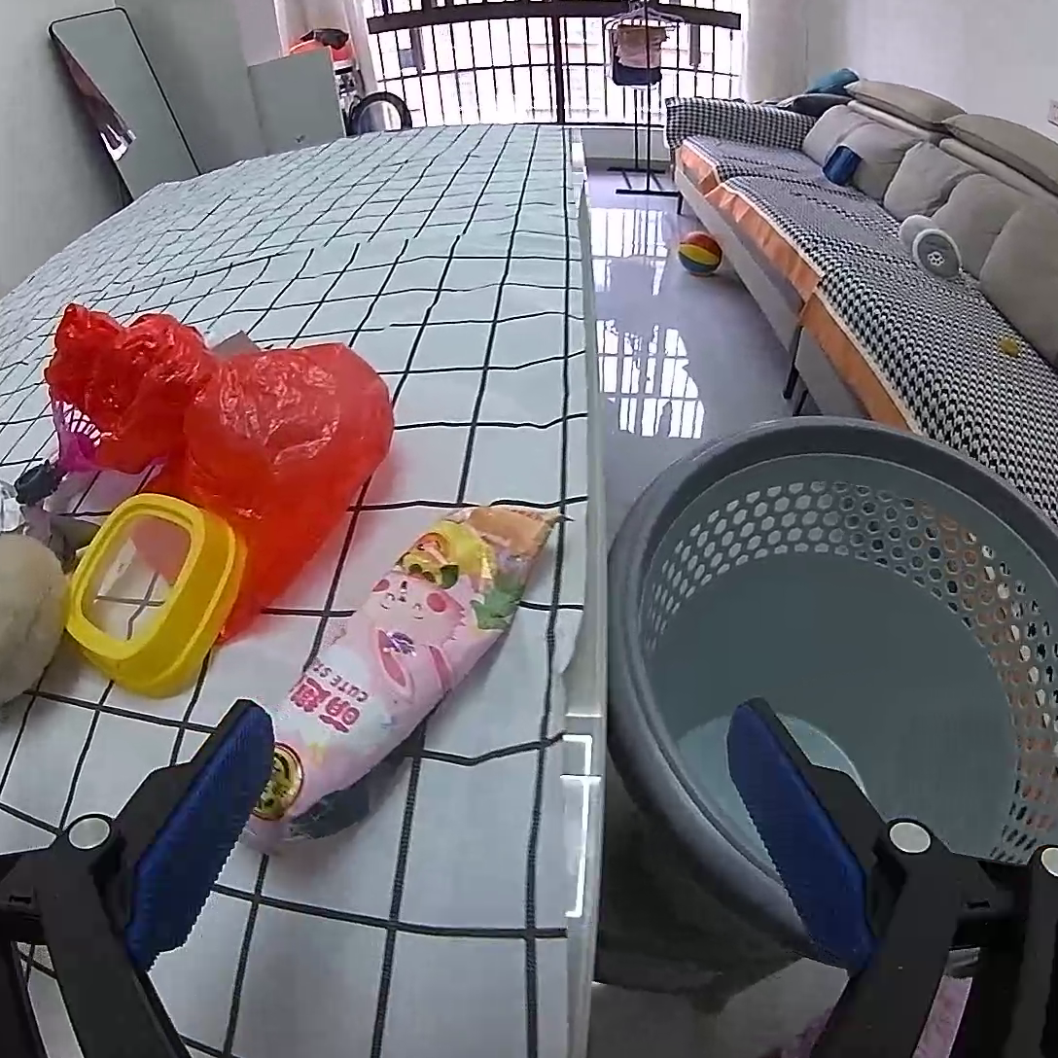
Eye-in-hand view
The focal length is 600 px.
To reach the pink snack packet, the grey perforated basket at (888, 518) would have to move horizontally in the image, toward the left.
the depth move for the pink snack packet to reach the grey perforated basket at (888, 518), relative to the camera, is farther
